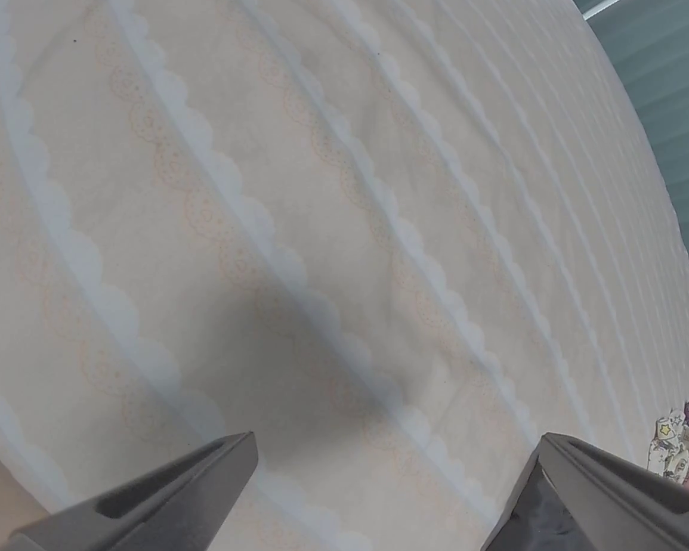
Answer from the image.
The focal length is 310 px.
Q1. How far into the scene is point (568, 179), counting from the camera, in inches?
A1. 12.1 inches

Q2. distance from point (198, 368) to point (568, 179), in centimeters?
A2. 41.0 centimeters

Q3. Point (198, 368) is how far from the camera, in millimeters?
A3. 130 millimeters

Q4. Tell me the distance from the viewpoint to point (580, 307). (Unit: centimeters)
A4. 27.5 centimeters

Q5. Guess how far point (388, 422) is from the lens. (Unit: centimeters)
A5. 16.3 centimeters

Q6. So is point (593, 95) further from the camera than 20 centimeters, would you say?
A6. yes

